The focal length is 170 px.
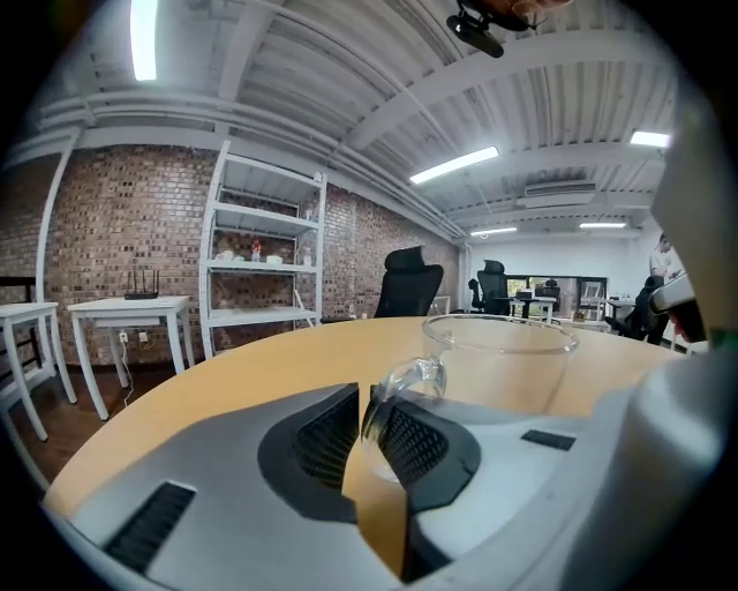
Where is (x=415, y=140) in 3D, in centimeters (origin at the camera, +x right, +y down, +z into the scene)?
(66.2, -215.3, 192.1)

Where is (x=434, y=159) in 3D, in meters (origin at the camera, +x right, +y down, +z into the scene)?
(1.057, -2.161, 2.295)

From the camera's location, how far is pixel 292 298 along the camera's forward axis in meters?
1.977

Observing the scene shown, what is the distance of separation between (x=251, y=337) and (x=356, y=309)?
58.96 inches

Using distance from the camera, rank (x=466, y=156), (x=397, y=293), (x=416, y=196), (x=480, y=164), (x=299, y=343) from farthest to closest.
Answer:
1. (x=416, y=196)
2. (x=480, y=164)
3. (x=466, y=156)
4. (x=397, y=293)
5. (x=299, y=343)

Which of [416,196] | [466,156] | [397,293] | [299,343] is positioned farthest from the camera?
[416,196]

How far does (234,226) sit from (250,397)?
73.82 inches

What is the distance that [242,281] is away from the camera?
1.588 m

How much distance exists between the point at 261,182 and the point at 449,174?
2.689m

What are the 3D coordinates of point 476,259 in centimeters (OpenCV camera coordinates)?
(325.8, -105.9, 469.7)

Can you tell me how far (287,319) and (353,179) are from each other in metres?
2.338

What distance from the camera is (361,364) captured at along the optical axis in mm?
282

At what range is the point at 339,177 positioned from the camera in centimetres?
229.7

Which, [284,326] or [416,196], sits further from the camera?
[416,196]

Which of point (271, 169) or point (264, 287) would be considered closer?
point (271, 169)

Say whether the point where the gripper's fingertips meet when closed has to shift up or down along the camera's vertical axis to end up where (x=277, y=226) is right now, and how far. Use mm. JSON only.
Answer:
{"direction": "up", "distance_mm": 689}

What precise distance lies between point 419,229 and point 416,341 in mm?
3936

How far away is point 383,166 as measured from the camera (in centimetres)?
259.0

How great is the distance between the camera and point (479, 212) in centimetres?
357.3

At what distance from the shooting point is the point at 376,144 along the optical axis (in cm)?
207.6

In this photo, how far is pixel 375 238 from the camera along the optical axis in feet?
9.406

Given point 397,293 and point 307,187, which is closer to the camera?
point 397,293

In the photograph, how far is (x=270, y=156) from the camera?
5.309ft

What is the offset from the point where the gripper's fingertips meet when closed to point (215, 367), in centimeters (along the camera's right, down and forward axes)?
(-24.4, 6.0, 9.6)

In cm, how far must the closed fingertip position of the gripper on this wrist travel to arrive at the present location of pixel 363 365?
18.3

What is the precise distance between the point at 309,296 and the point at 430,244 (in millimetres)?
3383

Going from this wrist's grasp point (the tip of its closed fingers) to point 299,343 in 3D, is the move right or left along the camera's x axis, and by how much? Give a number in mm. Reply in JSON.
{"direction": "left", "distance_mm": 154}
